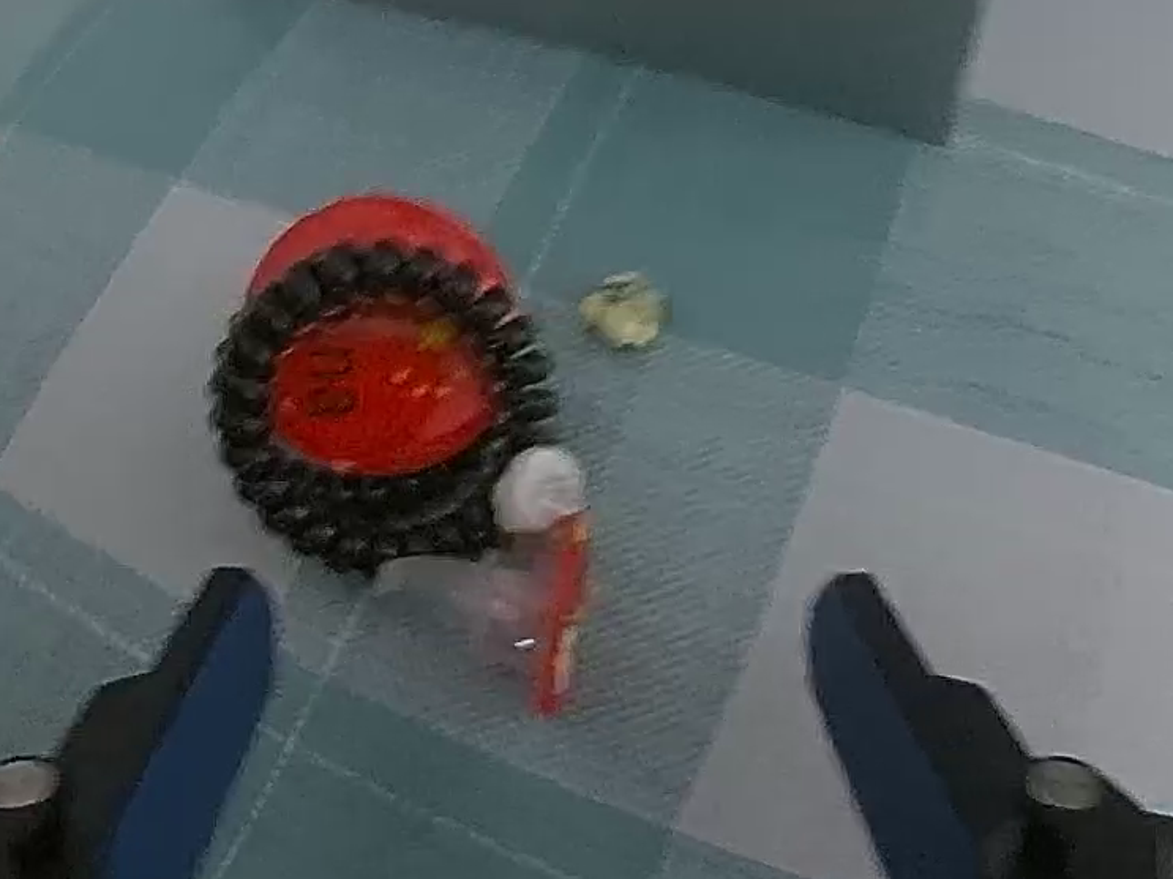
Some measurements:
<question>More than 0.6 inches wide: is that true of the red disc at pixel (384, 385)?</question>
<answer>Yes</answer>
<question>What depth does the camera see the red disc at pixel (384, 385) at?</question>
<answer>The red disc at pixel (384, 385) has a depth from the camera of 5.5 inches.</answer>
